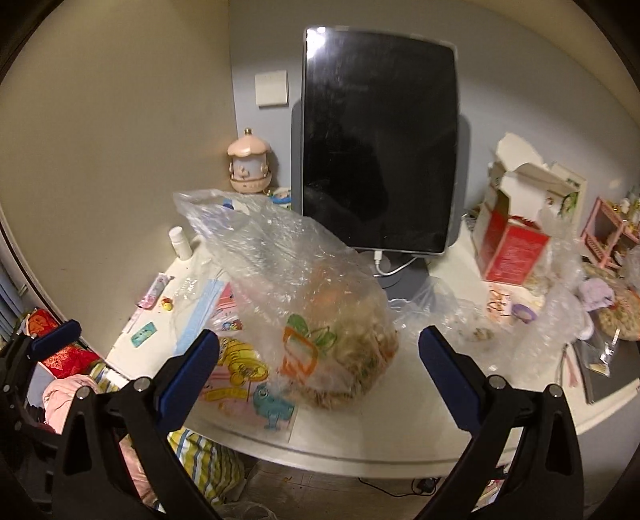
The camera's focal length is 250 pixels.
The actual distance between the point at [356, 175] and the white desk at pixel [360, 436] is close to 0.31 metres.
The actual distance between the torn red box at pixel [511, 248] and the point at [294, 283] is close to 0.38 metres.
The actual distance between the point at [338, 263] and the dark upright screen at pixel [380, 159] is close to 0.16 metres.
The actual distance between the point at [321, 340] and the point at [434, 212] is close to 0.24 metres.
